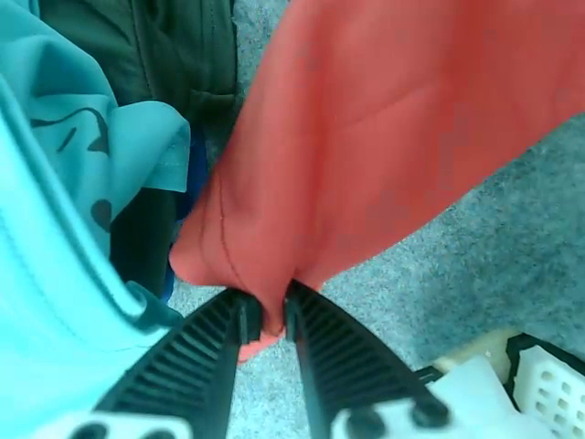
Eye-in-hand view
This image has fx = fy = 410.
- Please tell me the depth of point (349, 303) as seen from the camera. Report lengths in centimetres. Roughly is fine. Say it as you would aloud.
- Twenty-two centimetres.
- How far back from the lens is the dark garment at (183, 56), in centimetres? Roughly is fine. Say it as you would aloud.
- Nineteen centimetres.
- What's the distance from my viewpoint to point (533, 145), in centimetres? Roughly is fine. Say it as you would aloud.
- Nineteen centimetres.
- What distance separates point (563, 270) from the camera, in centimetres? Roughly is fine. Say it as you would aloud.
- Twenty centimetres.
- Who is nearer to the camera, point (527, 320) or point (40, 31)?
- Point (40, 31).
